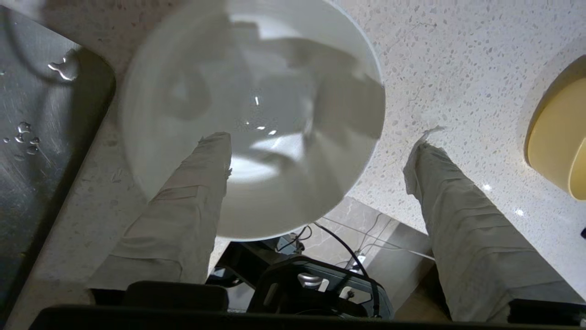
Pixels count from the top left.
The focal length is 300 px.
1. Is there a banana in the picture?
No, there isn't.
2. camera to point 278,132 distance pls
About 193mm from the camera.
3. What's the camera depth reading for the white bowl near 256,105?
The depth is 181mm.
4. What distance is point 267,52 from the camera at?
166mm or so.
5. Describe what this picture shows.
Two pale, wrapped robot arms reach over a speckled light countertop with a large white bowl on it, with a wet metal surface on the left and part of a yellow container on the right.
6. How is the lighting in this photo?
The lighting is uneven, with bright reflections in some places and dark shadows in others.
